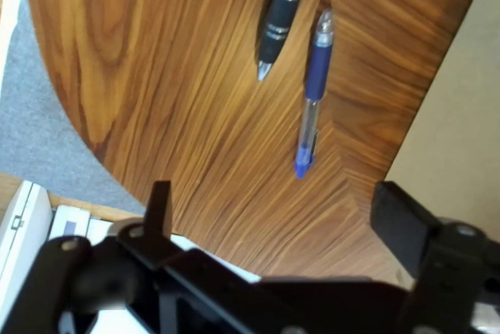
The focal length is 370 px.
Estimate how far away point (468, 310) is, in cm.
7.5
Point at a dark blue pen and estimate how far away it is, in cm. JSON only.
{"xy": [279, 23], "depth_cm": 18.2}
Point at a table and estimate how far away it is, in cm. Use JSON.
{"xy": [189, 135], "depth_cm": 26.4}
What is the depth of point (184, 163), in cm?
28.9
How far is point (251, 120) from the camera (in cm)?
25.2
